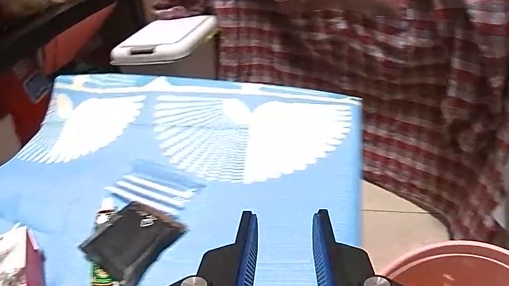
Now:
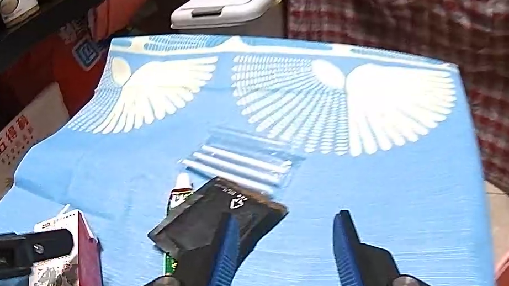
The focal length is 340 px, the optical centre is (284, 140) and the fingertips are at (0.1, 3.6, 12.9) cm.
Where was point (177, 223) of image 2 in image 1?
[101, 237]
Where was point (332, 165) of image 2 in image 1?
[229, 191]
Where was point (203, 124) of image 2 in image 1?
[128, 156]
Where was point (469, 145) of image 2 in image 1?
[353, 172]
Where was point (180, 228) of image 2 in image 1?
[103, 242]
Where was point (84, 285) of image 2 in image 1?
[29, 283]
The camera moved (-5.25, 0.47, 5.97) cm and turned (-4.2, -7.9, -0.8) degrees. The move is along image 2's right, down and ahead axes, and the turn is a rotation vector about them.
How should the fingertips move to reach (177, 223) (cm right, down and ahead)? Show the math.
Match in image 1: (101, 237)
Lens distortion: too large to triangulate
Depth ~ 24.9 cm
Right of the camera ~ -8.3 cm
Down from the camera ~ 6.4 cm
From the fingertips = (right, down, depth) - fingertips = (-8.3, 6.4, 24.9) - (0.1, 3.6, 12.9) = (-8.4, 2.8, 12.0) cm
Would closing now pinch that exact spot? no
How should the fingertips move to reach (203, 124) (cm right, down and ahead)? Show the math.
Match in image 1: (128, 156)
Lens distortion: too large to triangulate
Depth ~ 35.6 cm
Right of the camera = (x - centre x) * depth / focal length = (203 - 284) * 35.6 / 340 = -8.5 cm
Down from the camera = (y - centre y) * depth / focal length = (124 - 140) * 35.6 / 340 = -1.7 cm
From the fingertips = (right, down, depth) - fingertips = (-8.5, -1.7, 35.6) - (0.1, 3.6, 12.9) = (-8.6, -5.3, 22.7) cm
Would closing now pinch that exact spot? no
